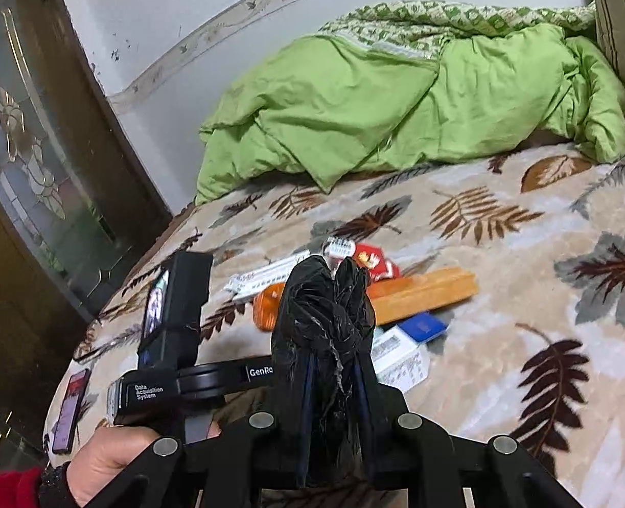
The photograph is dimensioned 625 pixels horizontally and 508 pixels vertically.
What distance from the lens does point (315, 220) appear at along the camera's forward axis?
1.736 feet

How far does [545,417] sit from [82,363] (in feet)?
2.272

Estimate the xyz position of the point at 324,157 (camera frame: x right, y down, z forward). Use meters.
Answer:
(0.022, -0.188, 0.590)

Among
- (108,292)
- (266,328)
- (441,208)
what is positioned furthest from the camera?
(108,292)

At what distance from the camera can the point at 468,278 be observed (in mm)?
256

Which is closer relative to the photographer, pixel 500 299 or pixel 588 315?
pixel 588 315

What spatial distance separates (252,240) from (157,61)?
927 millimetres

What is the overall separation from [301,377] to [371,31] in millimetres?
739

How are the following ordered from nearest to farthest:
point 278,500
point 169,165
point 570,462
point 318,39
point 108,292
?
1. point 570,462
2. point 278,500
3. point 318,39
4. point 108,292
5. point 169,165

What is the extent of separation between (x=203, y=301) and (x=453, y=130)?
1.757ft

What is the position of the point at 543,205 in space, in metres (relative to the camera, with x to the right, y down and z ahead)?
(0.306, -0.072, 0.334)

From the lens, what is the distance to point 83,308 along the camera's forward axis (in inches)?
33.03

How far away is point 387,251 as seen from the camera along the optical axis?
393 mm

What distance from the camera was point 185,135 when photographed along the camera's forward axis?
109.1cm

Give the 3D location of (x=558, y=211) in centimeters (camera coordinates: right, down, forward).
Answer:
(31.4, -6.1, 31.0)

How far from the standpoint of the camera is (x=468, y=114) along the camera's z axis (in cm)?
49.8

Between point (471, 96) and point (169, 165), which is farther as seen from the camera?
point (169, 165)

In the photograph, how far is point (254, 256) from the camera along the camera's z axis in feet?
1.655

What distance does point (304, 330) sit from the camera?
0.366 feet

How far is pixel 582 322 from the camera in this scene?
191 mm

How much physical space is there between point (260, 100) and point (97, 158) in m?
0.771

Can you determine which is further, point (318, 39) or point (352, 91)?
point (318, 39)

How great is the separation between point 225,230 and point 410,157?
1.347ft
